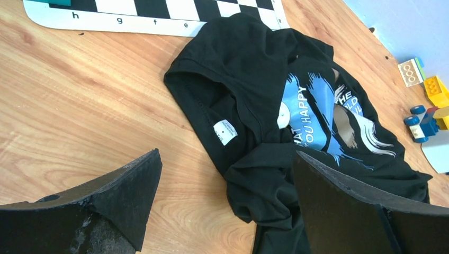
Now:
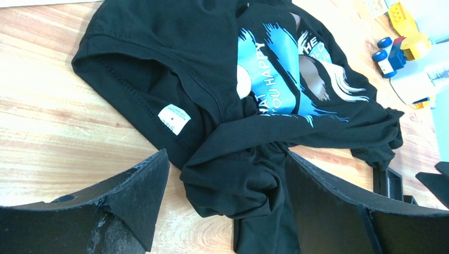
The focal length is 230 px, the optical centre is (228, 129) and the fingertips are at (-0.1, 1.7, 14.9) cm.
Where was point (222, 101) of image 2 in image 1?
[264, 127]
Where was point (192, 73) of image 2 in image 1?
[245, 100]
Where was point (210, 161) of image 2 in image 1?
[250, 168]
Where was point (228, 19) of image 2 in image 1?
[282, 64]
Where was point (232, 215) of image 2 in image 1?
[259, 221]
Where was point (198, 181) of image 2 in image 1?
[240, 181]
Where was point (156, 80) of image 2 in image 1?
[218, 99]
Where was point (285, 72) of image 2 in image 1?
[320, 114]
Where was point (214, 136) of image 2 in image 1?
[255, 150]
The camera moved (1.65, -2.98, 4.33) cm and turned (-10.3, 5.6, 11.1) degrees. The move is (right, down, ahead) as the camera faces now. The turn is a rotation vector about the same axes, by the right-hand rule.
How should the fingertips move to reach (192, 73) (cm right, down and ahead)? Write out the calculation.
Match in image 1: (245, 100)
Lens distortion: small
With the camera's turn undone = (245, 100) rotated by (10.3, -5.6, -11.1) degrees = (213, 56)
Disparity in x = 213 - 192 = 21 px
Pixels from centre = 213 - 228 = -15 px
Depth = (focal length · move right - pixels from centre · move ahead) / disparity = (230 · 1.65 - (-15) · 4.33) / 21 = (379.5 - (-64.95)) / 21 = 444.45 / 21 = 21.2 cm
Right of the camera = (x - centre x) · depth / focal length = (192 - 228) · 21.2 / 230 = -3.3 cm
Down from the camera = (y - centre y) · depth / focal length = (73 - 129) · 21.2 / 230 = -5.2 cm
From the fingertips = (right, down, depth) - fingertips = (-3.3, -5.2, 21.2) - (-0.1, 1.7, 14.9) = (-3.2, -6.9, 6.3) cm
Between the fingers? no
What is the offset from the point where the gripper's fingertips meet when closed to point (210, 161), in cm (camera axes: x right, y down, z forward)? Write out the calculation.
Match in image 1: (250, 168)
Lens distortion: small
With the camera's turn undone = (250, 168) rotated by (10.3, -5.6, -11.1) degrees = (230, 124)
Disparity in y = 124 - 161 = -37 px
Pixels from centre = 124 - 129 = -5 px
Depth = (focal length · move down - pixels from centre · move ahead) / disparity = (230 · (-2.98) - (-5) · 4.33) / (-37) = (-685.4 - (-21.65)) / (-37) = -663.75 / (-37) = 17.9 cm
Right of the camera = (x - centre x) · depth / focal length = (210 - 228) · 17.9 / 230 = -1.4 cm
Down from the camera = (y - centre y) · depth / focal length = (161 - 129) · 17.9 / 230 = 2.5 cm
From the fingertips = (right, down, depth) - fingertips = (-1.4, 2.5, 17.9) - (-0.1, 1.7, 14.9) = (-1.3, 0.8, 3.0) cm
Between the fingers? no
